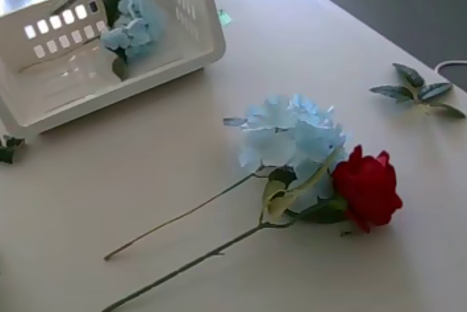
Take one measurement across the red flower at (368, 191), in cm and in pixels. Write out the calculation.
Real size ≈ 8.0 cm
Opposite edges: (353, 152), (382, 224)
Size in pixels = sqrt((382 - 353)^2 + (224 - 152)^2) = 78 px
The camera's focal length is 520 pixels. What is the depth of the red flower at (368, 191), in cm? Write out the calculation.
Distance = focal length * real size / size in pixels = 520 * 8.0 / 78 = 53.3 cm
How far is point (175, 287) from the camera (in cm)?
55.9
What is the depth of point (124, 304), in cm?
55.7
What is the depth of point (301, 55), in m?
0.818
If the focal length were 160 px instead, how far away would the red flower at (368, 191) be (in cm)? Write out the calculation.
Distance = focal length * real size / size in pixels = 160 * 8.0 / 78 = 16.4 cm
